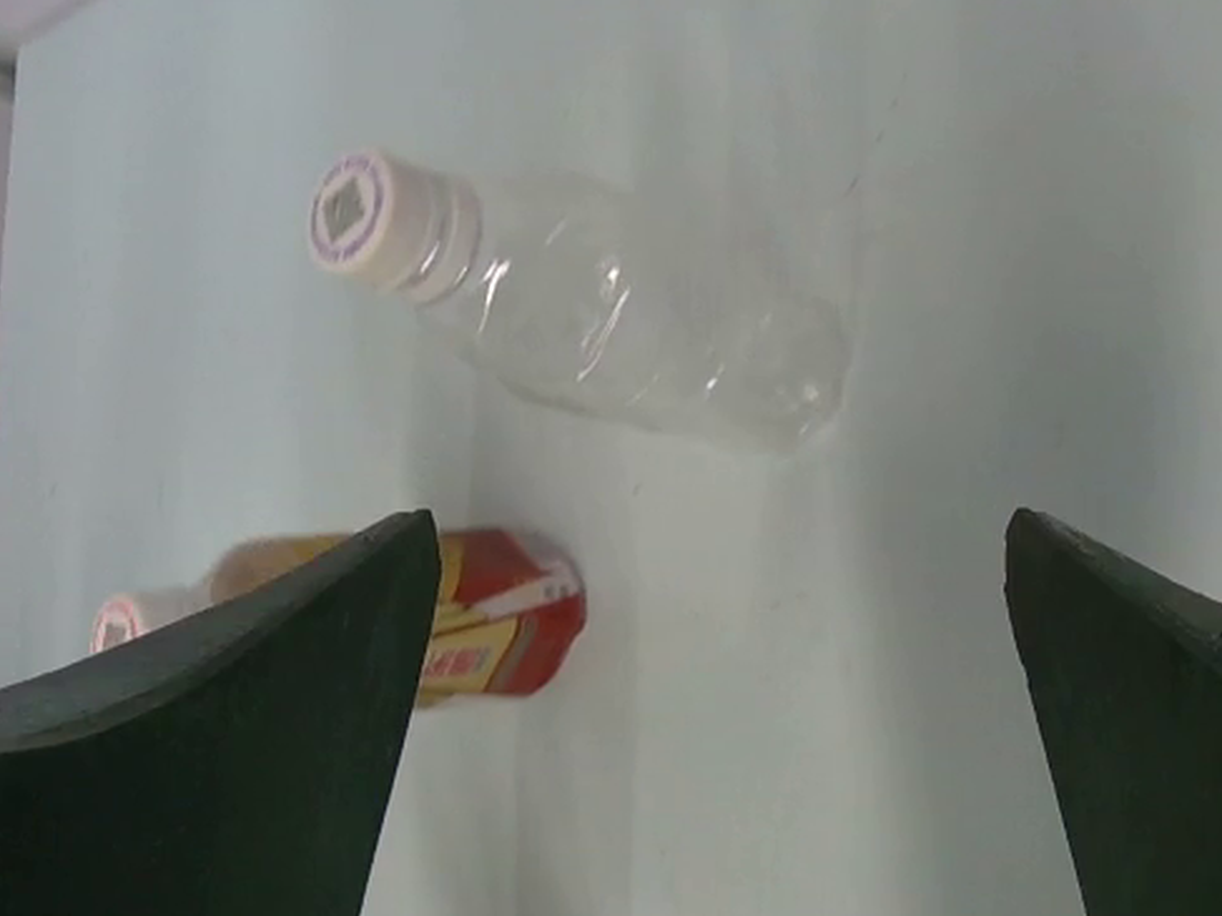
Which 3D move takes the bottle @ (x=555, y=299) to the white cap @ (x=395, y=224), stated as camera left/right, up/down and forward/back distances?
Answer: left by 1 inch, up by 0 inches and back by 3 inches
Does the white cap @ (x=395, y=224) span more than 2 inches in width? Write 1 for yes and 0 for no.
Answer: 0
